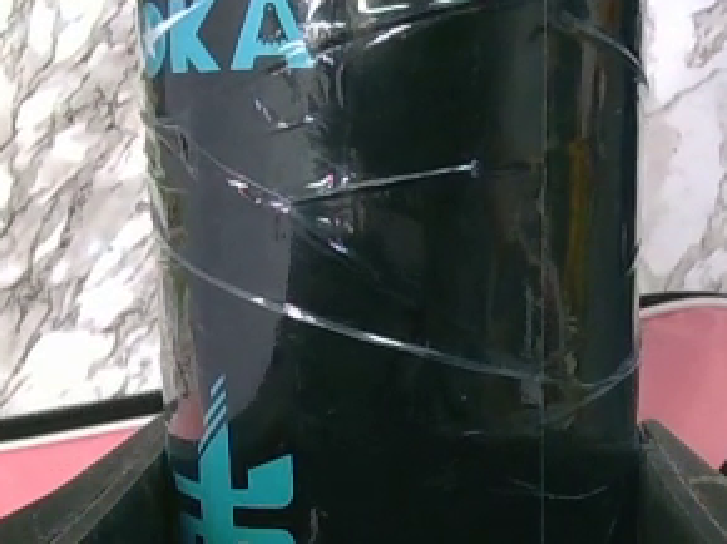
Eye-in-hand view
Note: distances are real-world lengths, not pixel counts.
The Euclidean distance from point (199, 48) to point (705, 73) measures 32 cm.
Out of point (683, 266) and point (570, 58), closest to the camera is point (570, 58).
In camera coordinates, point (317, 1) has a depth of 10 cm.
